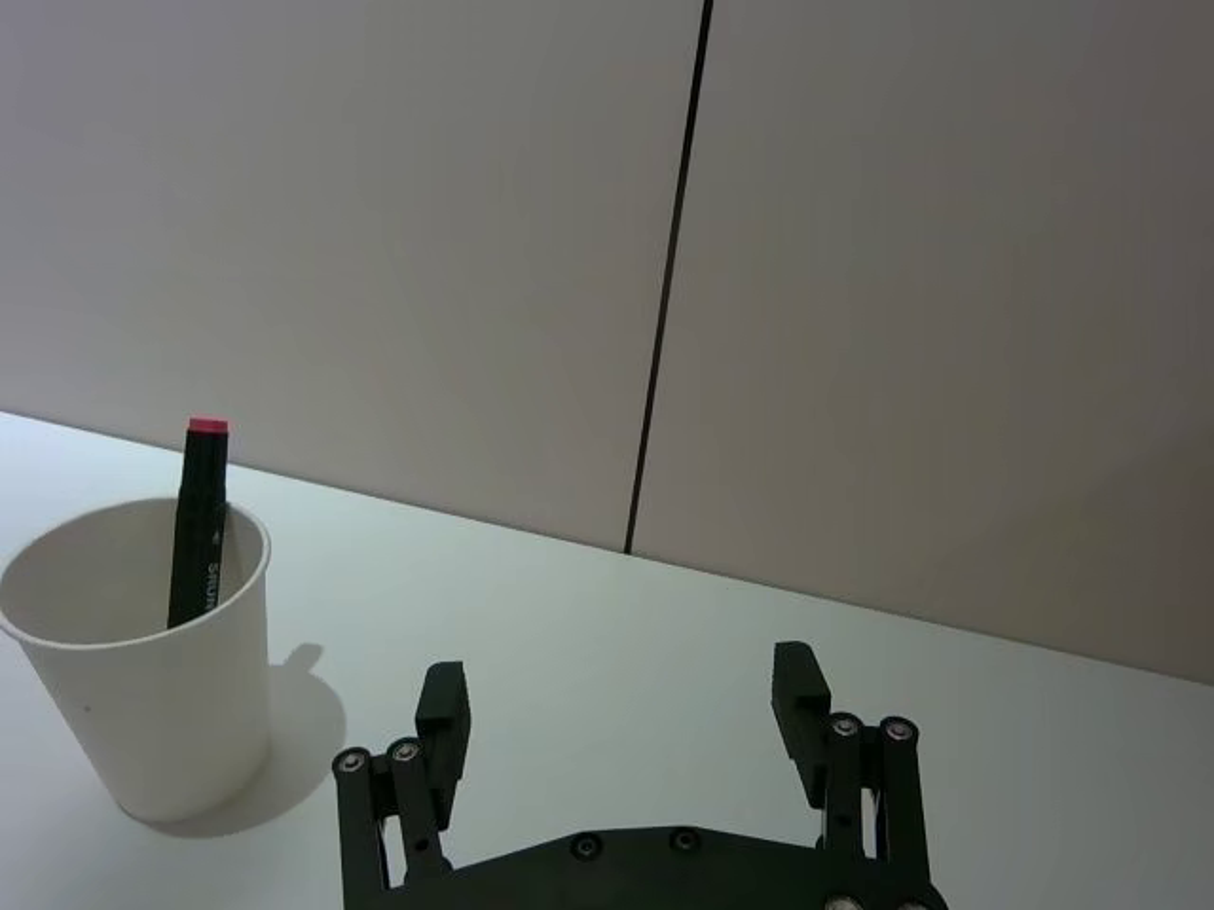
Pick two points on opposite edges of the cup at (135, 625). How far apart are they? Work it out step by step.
Physical span: about 13.1 cm
Opposite edges: (135, 501), (135, 818)
Span in pixels = 818 - 501 = 317 px
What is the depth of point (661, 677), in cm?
41.6
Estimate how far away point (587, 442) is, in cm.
47.1
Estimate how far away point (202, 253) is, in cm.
46.8
